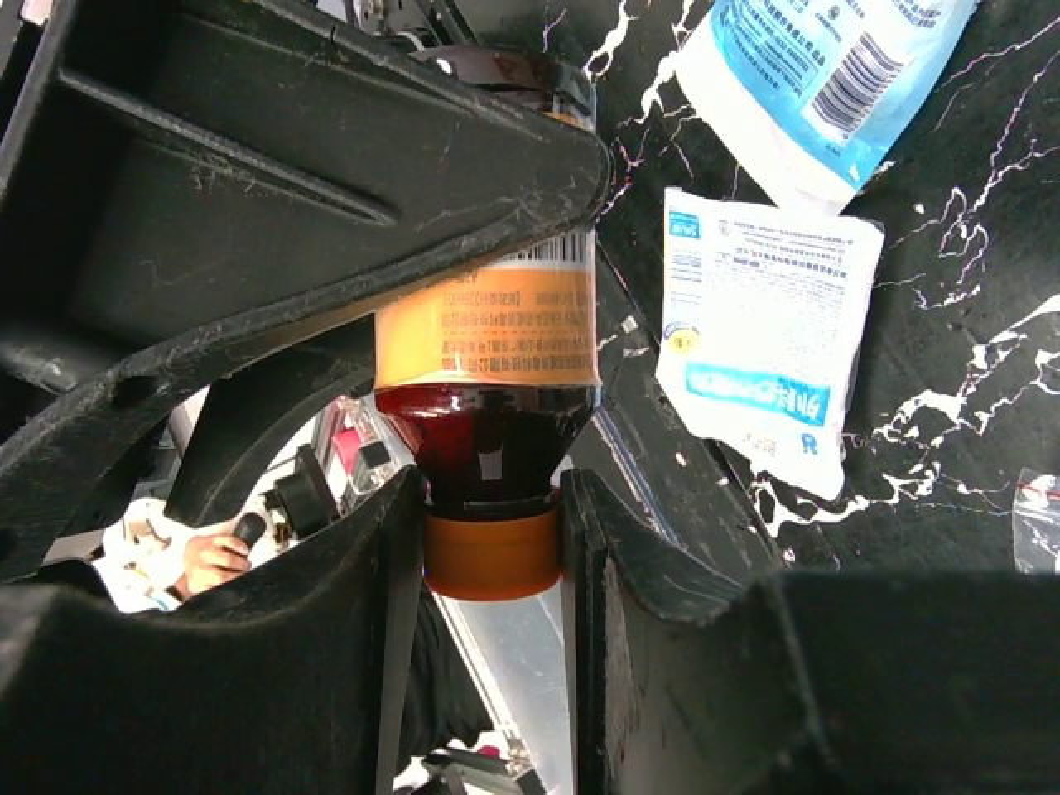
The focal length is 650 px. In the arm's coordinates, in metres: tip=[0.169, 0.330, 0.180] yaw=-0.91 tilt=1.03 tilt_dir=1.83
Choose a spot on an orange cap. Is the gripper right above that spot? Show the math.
Orange cap: pixel (476, 562)
Spot straight below the gripper: (855, 337)
Error right in the image ~ 0.024 m (as if seen from straight overhead; perspective puts the point's pixel left of the landing spot)
Error up in the image ~ 0.004 m
Image right, in the arm's axes = (cos(yaw), sin(yaw)) = (cos(-0.91), sin(-0.91)) = (0.614, -0.790)
Image up, in the arm's axes = (-sin(yaw), cos(yaw)) = (0.790, 0.614)
Move = error right * image right + error up * image up = 0.024 * (0.614, -0.790) + 0.004 * (0.790, 0.614) = (0.018, -0.017) m
Target = tip + move = (0.169, 0.330) + (0.018, -0.017) = (0.187, 0.313) m
Distance to move = sqrt(0.018**2 + (-0.017)**2) = 0.025 m
Lined up (within 0.02 m)? 0.025 >= 0.02, so no
